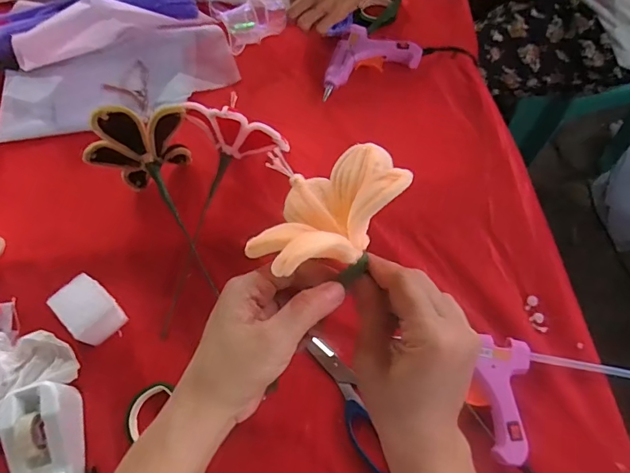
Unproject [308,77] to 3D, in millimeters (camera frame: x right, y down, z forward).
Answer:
(-9, -207, 578)

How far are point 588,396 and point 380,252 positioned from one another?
23.2cm

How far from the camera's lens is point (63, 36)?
55.1 centimetres

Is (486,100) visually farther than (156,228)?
Yes

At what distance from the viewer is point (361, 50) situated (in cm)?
58.0

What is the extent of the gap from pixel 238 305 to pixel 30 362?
0.298 metres

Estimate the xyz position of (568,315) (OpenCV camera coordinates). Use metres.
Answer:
(0.249, 0.077, 0.436)

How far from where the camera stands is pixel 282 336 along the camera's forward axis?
0.856 feet

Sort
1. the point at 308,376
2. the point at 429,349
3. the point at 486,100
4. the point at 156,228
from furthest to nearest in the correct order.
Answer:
the point at 486,100 > the point at 156,228 > the point at 308,376 > the point at 429,349

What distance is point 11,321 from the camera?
468 millimetres

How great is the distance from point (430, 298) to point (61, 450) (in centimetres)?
34.7

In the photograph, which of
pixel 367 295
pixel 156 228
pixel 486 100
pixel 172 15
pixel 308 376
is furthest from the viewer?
pixel 172 15

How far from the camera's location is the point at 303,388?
1.373 ft

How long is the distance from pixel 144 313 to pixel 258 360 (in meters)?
0.256

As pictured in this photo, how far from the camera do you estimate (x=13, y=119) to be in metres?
0.565

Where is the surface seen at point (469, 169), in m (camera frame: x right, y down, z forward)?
(0.176, -0.076, 0.507)

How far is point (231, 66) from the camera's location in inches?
23.24

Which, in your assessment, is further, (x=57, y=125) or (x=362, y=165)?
(x=57, y=125)

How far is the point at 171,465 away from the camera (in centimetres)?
25.2

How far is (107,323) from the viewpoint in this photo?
439 millimetres

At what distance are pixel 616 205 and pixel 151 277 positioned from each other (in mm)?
1097

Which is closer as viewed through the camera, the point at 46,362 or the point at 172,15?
the point at 46,362

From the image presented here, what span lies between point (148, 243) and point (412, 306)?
1.090 feet
